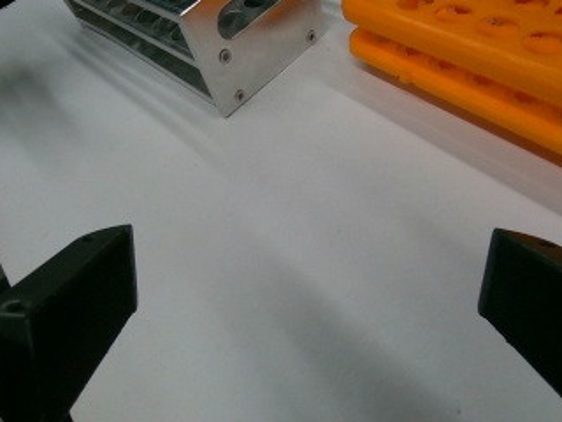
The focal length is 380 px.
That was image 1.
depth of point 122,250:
85mm.
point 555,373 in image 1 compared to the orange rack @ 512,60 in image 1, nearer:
Point 555,373 in image 1.
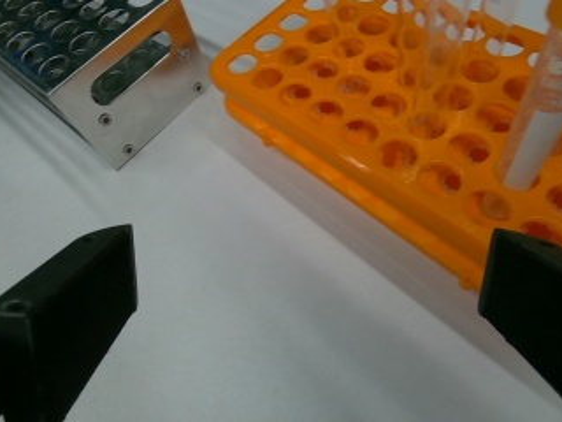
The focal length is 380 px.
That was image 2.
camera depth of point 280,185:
240mm.
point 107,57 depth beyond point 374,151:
40mm.
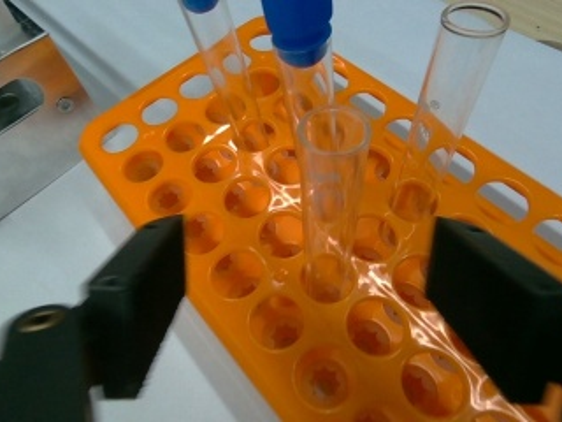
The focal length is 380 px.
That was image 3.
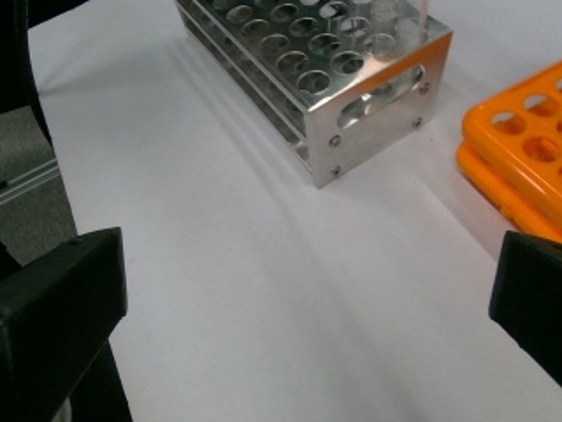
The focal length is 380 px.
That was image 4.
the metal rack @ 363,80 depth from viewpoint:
213mm.
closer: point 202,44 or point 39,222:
Point 202,44.
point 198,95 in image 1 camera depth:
274mm.
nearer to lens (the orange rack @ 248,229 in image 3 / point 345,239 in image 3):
Point 345,239 in image 3.
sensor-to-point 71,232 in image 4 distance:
1113mm.
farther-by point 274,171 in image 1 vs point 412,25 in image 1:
31mm.
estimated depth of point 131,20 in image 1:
262mm.
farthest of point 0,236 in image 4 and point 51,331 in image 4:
Point 0,236 in image 4.
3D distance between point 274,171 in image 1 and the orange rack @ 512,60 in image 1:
124mm.
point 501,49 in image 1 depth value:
167mm.
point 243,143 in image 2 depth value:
262mm.
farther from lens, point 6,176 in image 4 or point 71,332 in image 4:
Point 6,176 in image 4.
